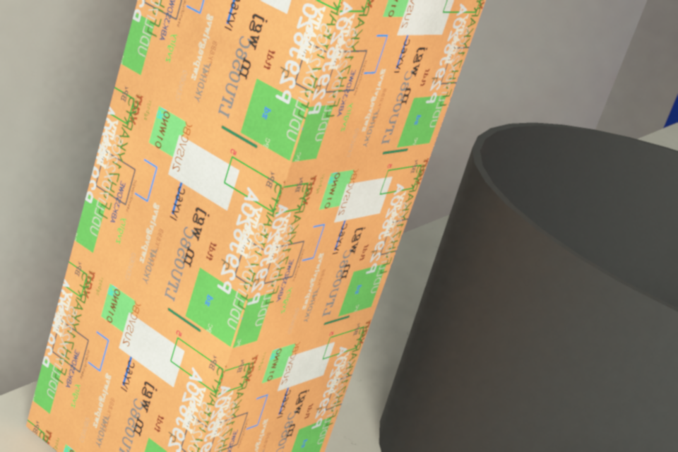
Operator: is the spot at (606, 315) behind the spot at (398, 443) depth-wise
Return a boolean.
Robot: false
Operator: Which is the closer of the two, the spot at (188, 115) or the spot at (456, 95)? Reply in plain English.
Robot: The spot at (188, 115) sits closer.
Operator: How far does the camera sit from the spot at (491, 302) (centimeters)? Reply in plain English.
Robot: 44.2 centimeters, roughly.
Operator: What is the depth value of the spot at (673, 425) (centimeters)? Reply in plain English.
Robot: 40.5 centimeters, roughly.
Operator: Give me the depth of the spot at (99, 174). Use centimeters. Reply in plain English.
Robot: Maybe 41.3 centimeters.
Operator: What is the distance between the spot at (99, 174) and the spot at (456, 95), measured point to point (centimeters)? Reply in plain English.
Robot: The distance is about 53.7 centimeters.
Operator: What's the as-the-crow-flies distance from the spot at (606, 315) to the spot at (398, 443) (centimeters)? Reply in plain English.
Robot: I'd say 11.1 centimeters.
